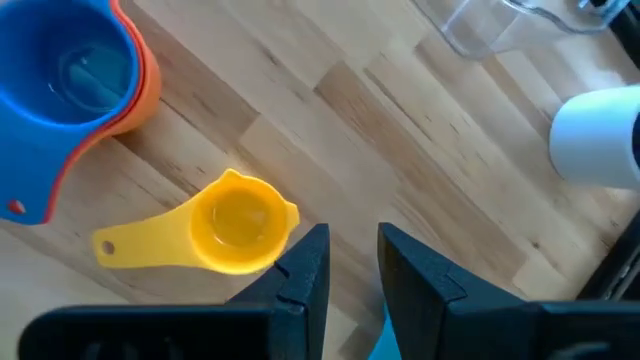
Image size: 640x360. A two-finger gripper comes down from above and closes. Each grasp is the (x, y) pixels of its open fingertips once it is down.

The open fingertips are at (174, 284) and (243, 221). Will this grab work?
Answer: Yes

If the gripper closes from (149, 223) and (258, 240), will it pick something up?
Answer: No

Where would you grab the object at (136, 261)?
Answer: [[179, 185], [230, 276]]

